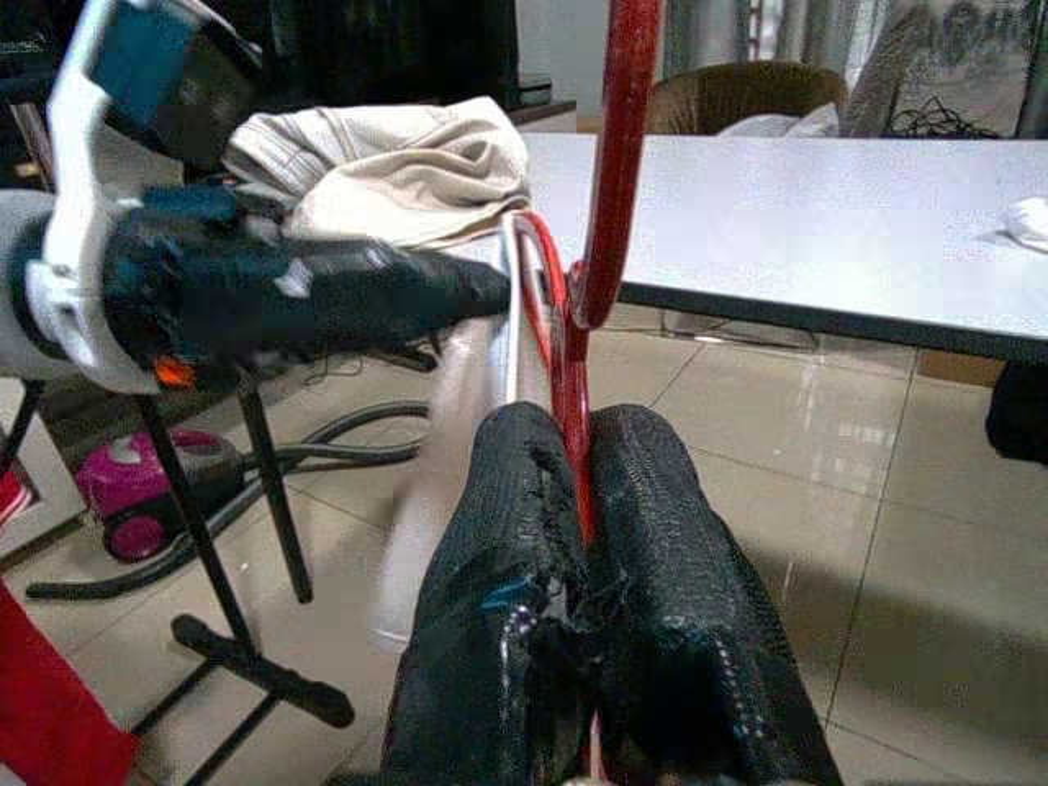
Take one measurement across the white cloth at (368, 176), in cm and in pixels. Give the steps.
Actual size ≈ 31.7 cm
Edges: (264, 183), (525, 167)
Apparent size = √((525 - 264)² + (183 - 167)²) = 261 px
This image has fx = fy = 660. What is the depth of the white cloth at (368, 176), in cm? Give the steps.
Depth = focal length · actual size / apparent size = 660 · 31.7 / 261 = 80.2 cm
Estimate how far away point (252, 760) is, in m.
0.917
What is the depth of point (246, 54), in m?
0.190
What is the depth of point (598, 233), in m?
0.070
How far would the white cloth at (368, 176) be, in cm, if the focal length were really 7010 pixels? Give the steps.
Depth = focal length · actual size / apparent size = 7010 · 31.7 / 261 = 851.4 cm
